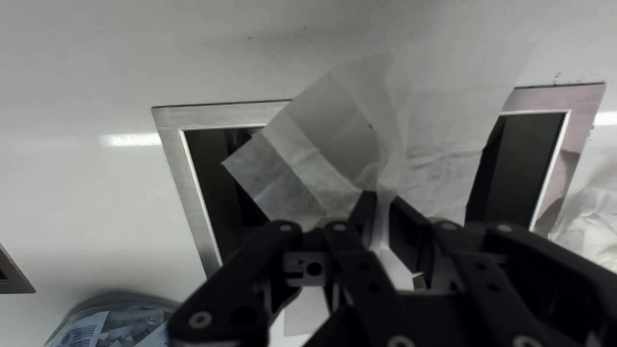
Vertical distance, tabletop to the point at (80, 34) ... 0.000 m.
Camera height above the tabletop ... 0.219 m.
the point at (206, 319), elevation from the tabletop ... 0.170 m.
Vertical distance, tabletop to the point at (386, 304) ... 0.167 m.
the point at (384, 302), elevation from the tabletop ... 0.167 m.
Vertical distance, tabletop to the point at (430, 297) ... 0.157 m.
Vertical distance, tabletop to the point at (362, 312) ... 0.170 m.
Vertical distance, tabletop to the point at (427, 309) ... 0.162 m.
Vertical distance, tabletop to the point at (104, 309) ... 0.018 m.
